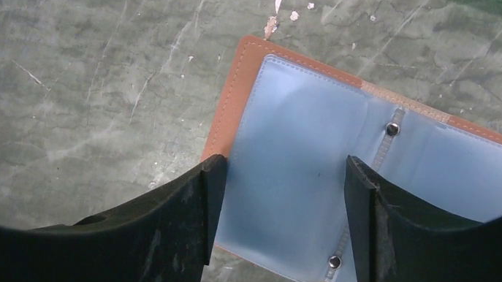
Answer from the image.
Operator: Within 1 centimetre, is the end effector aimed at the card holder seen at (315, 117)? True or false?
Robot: False.
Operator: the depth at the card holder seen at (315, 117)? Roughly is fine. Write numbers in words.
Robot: Fifteen centimetres.
